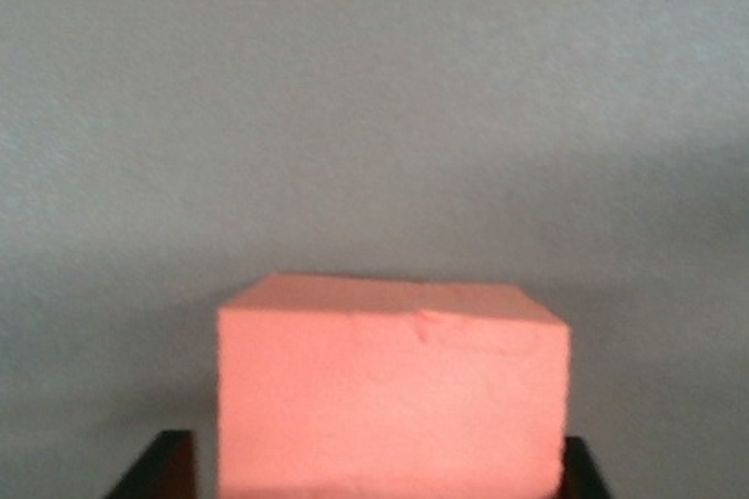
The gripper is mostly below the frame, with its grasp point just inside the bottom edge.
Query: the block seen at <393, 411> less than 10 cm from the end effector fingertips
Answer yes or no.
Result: yes
